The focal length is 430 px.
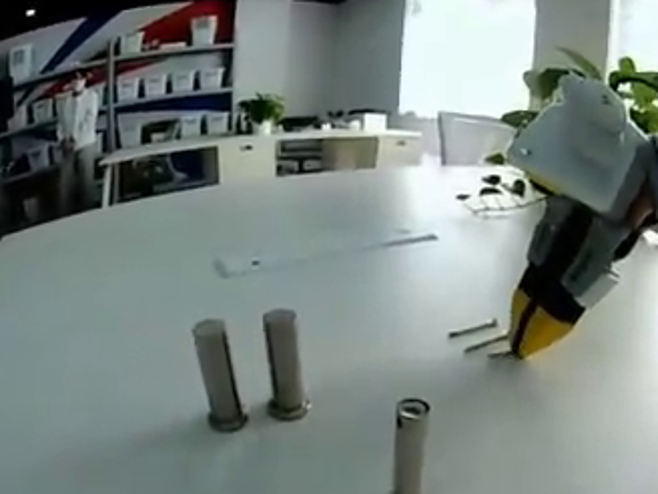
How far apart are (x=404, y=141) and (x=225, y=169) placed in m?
1.421

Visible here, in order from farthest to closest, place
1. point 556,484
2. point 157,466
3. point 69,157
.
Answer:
1. point 69,157
2. point 157,466
3. point 556,484

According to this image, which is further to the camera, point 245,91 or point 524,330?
point 245,91

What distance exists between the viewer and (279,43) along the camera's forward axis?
5.063 metres

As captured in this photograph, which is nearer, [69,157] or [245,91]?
[69,157]

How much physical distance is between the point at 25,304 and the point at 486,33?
3702 mm

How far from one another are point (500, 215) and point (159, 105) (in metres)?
4.898

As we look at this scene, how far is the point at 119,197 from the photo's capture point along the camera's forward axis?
12.916 ft

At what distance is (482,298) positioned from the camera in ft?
1.300

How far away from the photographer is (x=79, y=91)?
3.597 meters

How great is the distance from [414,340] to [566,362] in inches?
4.90

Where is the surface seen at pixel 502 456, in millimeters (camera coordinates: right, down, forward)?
(95, 113, 199)

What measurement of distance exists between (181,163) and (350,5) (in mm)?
2944

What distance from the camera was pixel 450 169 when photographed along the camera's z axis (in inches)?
50.78

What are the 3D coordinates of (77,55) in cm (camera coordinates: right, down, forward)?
(-324.1, -262.7, 436.5)

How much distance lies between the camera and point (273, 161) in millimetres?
2951

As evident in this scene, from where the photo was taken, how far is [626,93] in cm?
65.2

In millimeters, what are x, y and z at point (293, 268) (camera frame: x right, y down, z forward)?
(-39, 23, 475)

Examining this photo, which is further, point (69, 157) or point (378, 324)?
point (69, 157)

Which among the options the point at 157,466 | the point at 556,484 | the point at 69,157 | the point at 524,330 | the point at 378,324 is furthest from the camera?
the point at 69,157

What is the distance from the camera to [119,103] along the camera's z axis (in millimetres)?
4428

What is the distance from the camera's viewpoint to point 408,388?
0.264 metres

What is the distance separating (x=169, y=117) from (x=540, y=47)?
3.997 m
